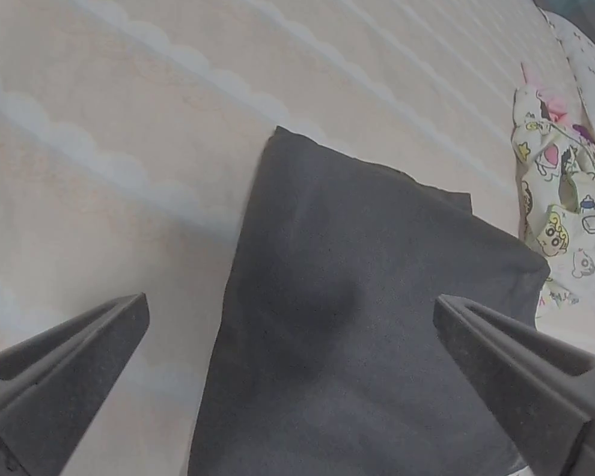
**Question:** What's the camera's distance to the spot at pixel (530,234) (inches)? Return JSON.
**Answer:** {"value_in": 12.5}

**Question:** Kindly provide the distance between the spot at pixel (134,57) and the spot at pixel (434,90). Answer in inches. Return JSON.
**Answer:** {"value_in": 10.8}

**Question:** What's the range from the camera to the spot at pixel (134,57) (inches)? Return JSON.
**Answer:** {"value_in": 5.4}

